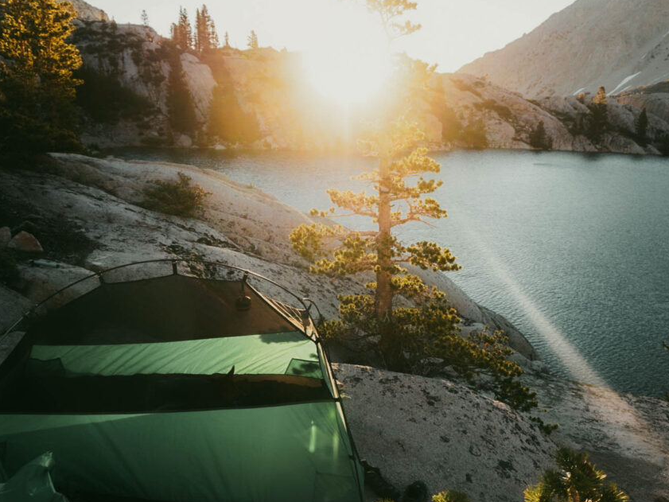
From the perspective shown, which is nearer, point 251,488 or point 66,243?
point 251,488

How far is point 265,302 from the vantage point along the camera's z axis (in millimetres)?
6939

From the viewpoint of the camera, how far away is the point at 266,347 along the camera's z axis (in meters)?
6.64

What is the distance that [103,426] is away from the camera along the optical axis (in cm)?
555

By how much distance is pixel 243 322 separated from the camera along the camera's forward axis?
6822mm

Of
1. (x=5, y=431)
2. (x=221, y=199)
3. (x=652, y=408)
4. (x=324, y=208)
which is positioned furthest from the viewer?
(x=324, y=208)

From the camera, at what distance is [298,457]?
18.8ft

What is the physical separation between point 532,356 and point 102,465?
1991 cm

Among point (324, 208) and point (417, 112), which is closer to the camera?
point (417, 112)

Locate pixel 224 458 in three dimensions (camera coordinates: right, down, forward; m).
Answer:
(-1.57, 2.97, 5.57)

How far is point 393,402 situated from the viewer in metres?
9.14

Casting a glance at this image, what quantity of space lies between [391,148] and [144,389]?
984cm

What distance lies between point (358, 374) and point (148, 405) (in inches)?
213

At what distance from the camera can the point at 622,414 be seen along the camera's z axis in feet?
46.5

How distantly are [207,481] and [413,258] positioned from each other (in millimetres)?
8438

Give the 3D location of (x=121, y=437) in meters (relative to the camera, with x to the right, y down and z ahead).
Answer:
(-3.01, 2.63, 5.53)

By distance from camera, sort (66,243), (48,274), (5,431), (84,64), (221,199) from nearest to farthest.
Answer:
(5,431) < (48,274) < (66,243) < (221,199) < (84,64)

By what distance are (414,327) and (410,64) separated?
8.91 m

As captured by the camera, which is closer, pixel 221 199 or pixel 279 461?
pixel 279 461

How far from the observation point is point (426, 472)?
7469 mm

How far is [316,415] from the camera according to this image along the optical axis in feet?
19.8

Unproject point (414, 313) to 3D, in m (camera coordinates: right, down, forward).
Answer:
(2.60, 2.04, 12.58)

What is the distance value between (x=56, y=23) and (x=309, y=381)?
36.5 meters
